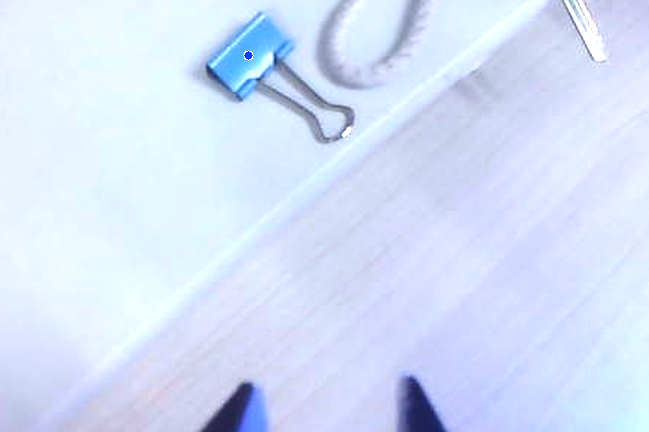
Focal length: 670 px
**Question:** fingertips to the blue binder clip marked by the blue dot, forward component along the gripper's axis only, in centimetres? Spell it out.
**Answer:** Thirteen centimetres

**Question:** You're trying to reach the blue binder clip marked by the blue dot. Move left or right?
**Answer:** Left

